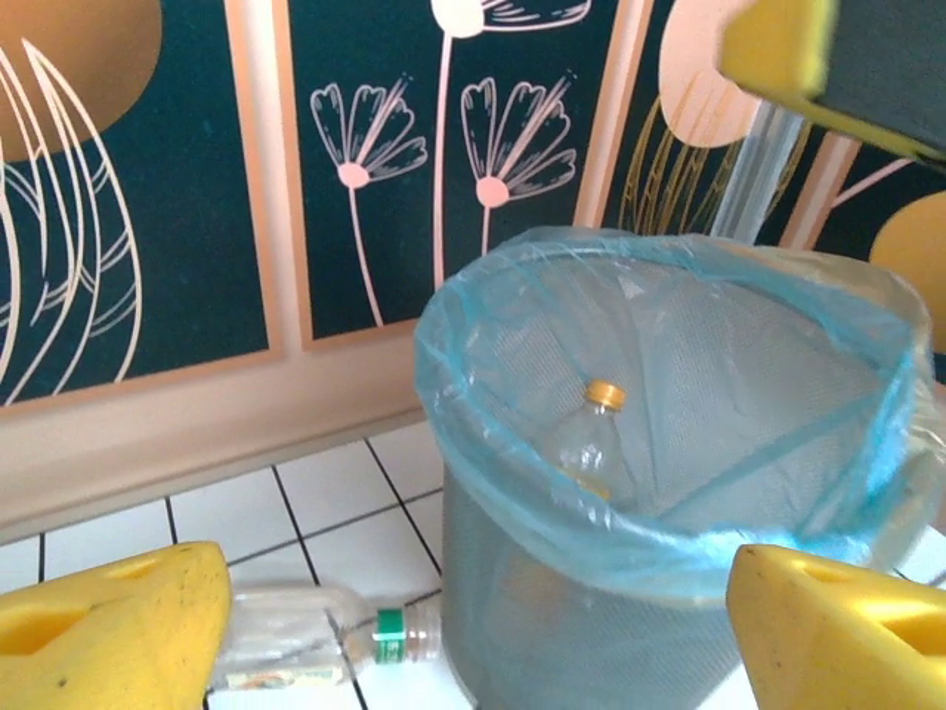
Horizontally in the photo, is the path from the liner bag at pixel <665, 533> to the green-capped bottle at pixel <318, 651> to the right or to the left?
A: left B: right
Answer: A
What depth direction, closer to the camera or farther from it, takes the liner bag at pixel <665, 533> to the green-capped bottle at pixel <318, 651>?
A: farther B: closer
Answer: A
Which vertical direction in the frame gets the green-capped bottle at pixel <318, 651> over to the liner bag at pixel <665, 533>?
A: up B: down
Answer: A
